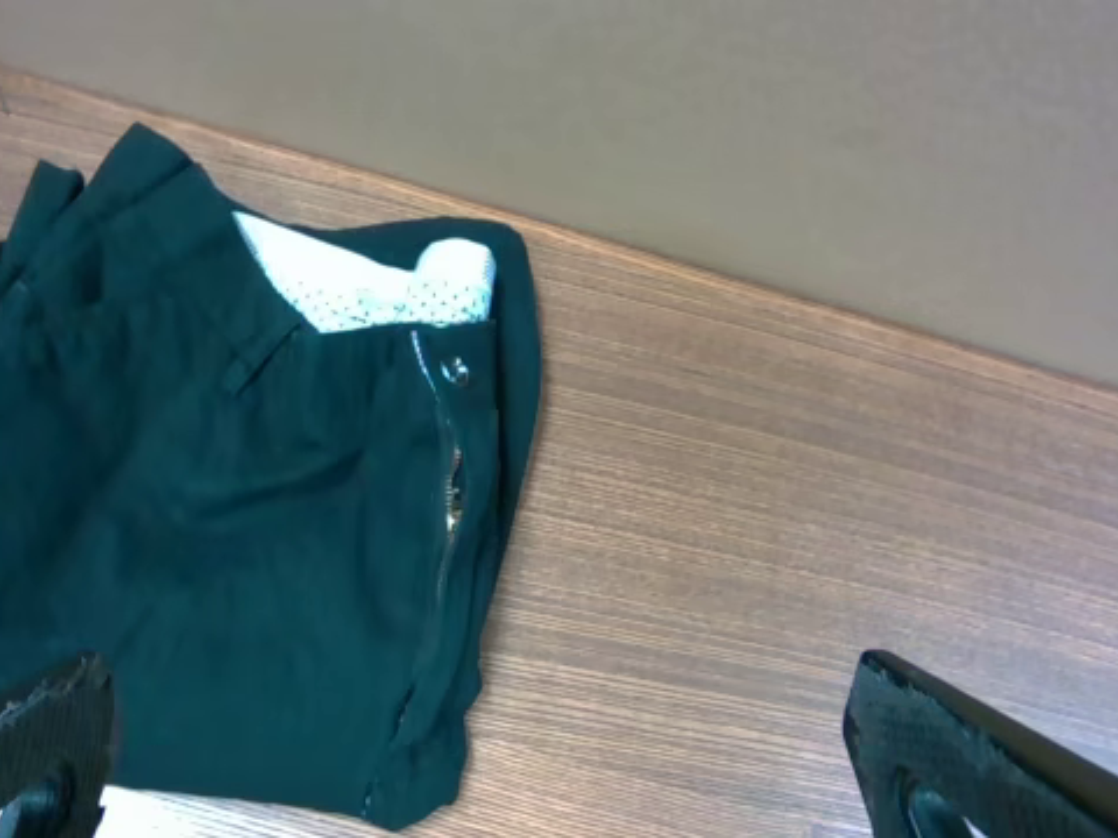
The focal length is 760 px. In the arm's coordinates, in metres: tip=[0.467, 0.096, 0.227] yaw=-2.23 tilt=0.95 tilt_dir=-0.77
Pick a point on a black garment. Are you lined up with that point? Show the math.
Black garment: pixel (157, 485)
Where the gripper would land if lowered straight down: (401, 776)
Error right in the picture ≈ -0.109 m
Error up in the picture ≈ 0.110 m
Picture right, in the arm's axes = (cos(yaw), sin(yaw)) = (cos(-2.23), sin(-2.23)) = (-0.612, -0.790)
Picture up, in the arm's axes = (-sin(yaw), cos(yaw)) = (0.790, -0.612)
Move = error right × picture right + error up × picture up = -0.109 × (-0.612, -0.790) + 0.110 × (0.790, -0.612) = (0.154, 0.019) m
New position = tip + move = (0.467, 0.096) + (0.154, 0.019) = (0.621, 0.115) m
Length of the move = √(0.154² + 0.019²) = 0.155 m
Lined up (within 0.02 m)? 0.155 ≥ 0.02, so no
